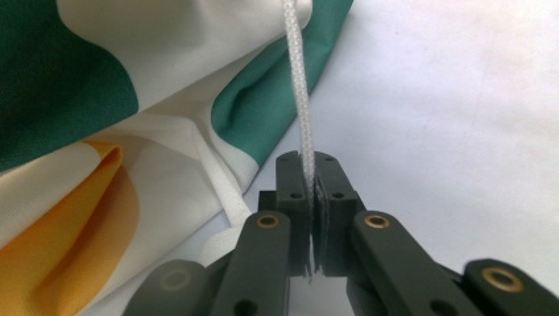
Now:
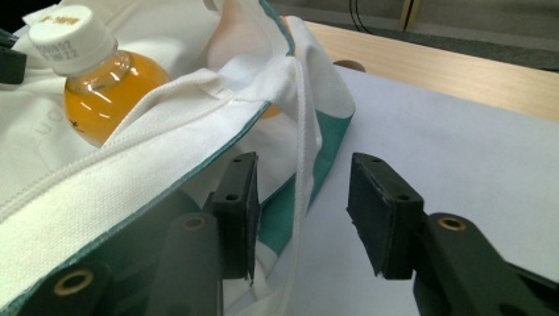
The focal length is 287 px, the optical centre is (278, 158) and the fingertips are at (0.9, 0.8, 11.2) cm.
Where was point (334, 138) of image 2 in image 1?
[330, 15]
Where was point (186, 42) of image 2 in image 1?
out of view
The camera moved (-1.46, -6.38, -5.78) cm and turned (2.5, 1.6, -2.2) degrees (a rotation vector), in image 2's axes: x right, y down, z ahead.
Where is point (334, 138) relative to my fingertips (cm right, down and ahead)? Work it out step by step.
Same point in image 1: (330, 15)
Lens distortion: small
With the camera's turn undone = (330, 15) rotated by (-2.5, -1.6, 2.2) degrees = (326, 33)
Shift in y = 33 - 138 = -105 px
Pixels from centre = 33 - 158 = -125 px
Depth = (focal length · move down - pixels from centre · move ahead) / shift = (287 · (-6.38) - (-125) · (-5.78)) / (-105) = (-1831.06 - 722.5) / (-105) = -2553.56 / (-105) = 24.3 cm
Right of the camera = (x - centre x) · depth / focal length = (334 - 278) · 24.3 / 287 = 4.7 cm
Down from the camera = (y - centre y) · depth / focal length = (138 - 158) · 24.3 / 287 = -1.7 cm
Offset = (right, down, depth) - fingertips = (4.7, -1.7, 24.3) - (0.9, 0.8, 11.2) = (3.8, -2.5, 13.1) cm
Would the fingertips close on that exact spot? no
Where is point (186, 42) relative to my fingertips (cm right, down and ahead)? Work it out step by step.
Same point in image 1: out of view, so can't triangulate
Estimated depth ≈ 20.2 cm
Right of the camera = (x - centre x) · depth / focal length = (186 - 278) · 20.2 / 287 = -6.5 cm
Down from the camera = (y - centre y) · depth / focal length = (42 - 158) · 20.2 / 287 = -8.2 cm
Offset = (right, down, depth) - fingertips = (-6.5, -8.2, 20.2) - (0.9, 0.8, 11.2) = (-7.4, -9.0, 9.0) cm
Would the fingertips close on that exact spot? no
